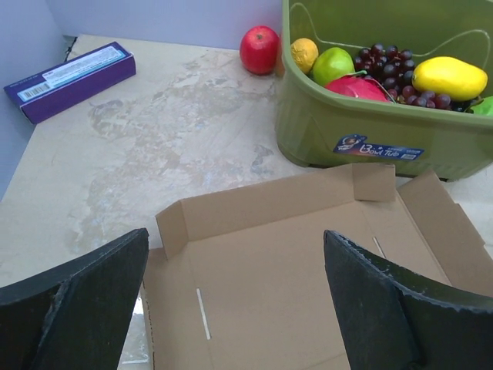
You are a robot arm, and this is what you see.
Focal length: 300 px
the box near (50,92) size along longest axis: 18.6 centimeters
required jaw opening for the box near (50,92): 6.1 centimeters
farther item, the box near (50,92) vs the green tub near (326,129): The box
